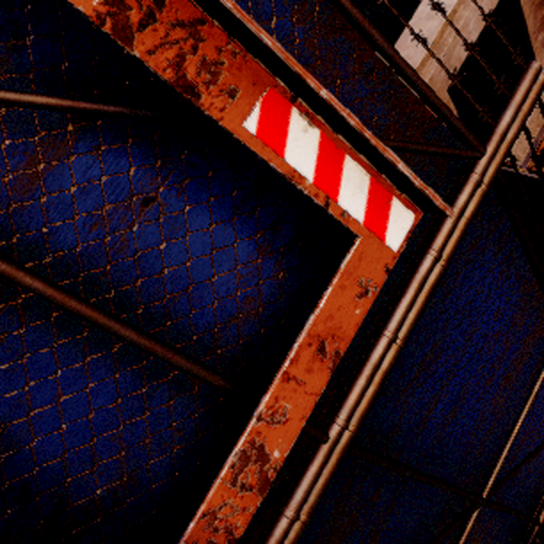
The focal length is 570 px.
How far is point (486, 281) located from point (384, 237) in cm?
126

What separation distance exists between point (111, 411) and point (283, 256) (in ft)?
2.18

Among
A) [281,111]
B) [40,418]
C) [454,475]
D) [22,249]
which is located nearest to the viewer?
[281,111]

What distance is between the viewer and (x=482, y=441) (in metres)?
3.36

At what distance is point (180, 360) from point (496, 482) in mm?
2858

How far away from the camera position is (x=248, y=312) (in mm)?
1747

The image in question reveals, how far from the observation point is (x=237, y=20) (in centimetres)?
108

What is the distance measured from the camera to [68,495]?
1.60 m

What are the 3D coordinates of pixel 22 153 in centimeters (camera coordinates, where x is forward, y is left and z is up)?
(135, 61, 29)

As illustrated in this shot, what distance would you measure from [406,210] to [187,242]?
61 cm

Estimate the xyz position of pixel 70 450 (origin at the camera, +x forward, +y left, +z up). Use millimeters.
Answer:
(1605, 544, -465)

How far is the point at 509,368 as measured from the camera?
3255mm

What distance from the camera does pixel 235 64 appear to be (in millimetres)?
1188

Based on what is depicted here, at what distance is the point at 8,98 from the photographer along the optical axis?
122cm

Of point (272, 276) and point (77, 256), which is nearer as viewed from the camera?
point (77, 256)

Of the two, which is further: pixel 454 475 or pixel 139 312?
pixel 454 475

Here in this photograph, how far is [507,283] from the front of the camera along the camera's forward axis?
9.11ft

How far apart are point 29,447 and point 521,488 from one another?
3.95 meters

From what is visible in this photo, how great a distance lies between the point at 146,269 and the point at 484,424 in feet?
7.85

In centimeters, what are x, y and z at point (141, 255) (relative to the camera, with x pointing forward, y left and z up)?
(157, 36, 6)

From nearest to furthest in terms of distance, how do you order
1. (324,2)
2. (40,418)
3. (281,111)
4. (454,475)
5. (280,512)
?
(281,111) → (40,418) → (324,2) → (280,512) → (454,475)

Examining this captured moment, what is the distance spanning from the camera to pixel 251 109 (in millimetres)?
1232
